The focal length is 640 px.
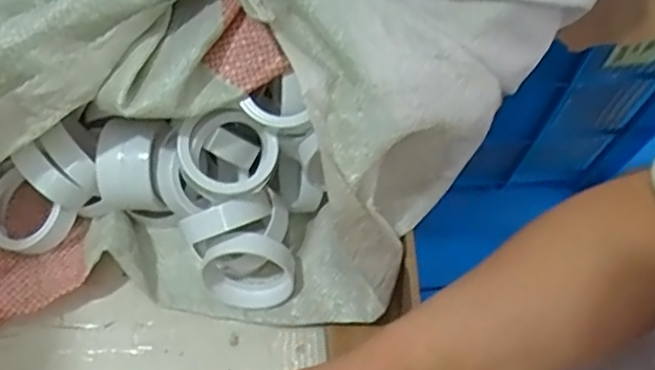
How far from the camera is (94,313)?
1.266 feet

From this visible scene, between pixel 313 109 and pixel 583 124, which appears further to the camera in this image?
pixel 583 124

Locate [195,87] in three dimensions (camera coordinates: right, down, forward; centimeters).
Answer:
(-6.6, -4.9, 32.1)

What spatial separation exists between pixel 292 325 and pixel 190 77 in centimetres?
15.7

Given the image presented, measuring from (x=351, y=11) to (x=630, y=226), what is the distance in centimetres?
17.3

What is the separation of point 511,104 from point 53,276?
79.5cm

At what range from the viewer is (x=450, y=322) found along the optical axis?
288mm

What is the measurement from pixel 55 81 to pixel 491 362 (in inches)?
9.49

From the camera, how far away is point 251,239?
354 mm

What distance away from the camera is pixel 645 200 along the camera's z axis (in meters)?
0.324

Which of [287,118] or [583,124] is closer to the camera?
[287,118]

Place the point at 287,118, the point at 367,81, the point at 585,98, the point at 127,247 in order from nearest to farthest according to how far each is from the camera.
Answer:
the point at 367,81 → the point at 287,118 → the point at 127,247 → the point at 585,98

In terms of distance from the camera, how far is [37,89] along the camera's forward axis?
0.989 feet

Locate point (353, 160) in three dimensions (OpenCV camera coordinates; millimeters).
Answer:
(12, -12, 299)

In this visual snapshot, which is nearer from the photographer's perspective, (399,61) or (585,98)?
(399,61)

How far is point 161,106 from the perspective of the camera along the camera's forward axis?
31.1 cm

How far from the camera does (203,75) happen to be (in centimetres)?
32.6

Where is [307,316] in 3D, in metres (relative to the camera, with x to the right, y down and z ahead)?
(-0.012, 0.078, 0.377)

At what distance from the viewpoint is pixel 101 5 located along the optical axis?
0.302 metres

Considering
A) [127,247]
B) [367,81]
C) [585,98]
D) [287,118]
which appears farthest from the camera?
[585,98]

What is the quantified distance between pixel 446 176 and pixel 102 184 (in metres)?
0.198

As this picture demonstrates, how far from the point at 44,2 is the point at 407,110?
0.604 ft

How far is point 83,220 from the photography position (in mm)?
393
